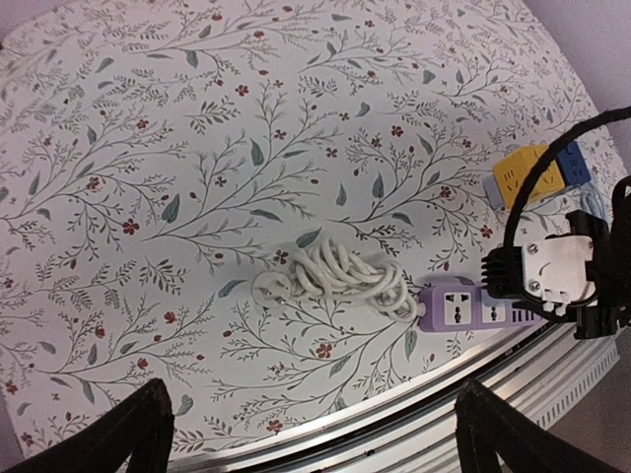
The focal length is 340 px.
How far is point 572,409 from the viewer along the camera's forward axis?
339mm

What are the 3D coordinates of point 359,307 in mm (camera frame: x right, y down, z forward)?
(48, 79, 337)

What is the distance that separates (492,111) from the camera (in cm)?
43.9

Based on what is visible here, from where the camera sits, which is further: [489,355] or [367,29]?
[367,29]

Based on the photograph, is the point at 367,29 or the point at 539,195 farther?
the point at 367,29

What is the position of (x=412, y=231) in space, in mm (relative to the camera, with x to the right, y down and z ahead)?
(113, 0, 367)

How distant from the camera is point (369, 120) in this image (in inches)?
15.58

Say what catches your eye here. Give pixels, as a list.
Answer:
- coiled white cord (341, 273)

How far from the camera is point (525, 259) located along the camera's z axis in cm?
19.2

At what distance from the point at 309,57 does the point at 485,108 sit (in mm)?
270

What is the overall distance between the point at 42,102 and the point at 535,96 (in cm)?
78.2

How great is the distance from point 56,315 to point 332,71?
44.5 centimetres

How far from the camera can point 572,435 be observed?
0.33 m

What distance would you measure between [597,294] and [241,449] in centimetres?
34.5

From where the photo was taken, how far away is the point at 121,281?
30.6cm

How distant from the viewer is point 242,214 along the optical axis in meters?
0.34

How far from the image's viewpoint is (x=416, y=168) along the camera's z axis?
389mm

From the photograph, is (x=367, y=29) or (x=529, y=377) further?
(x=367, y=29)
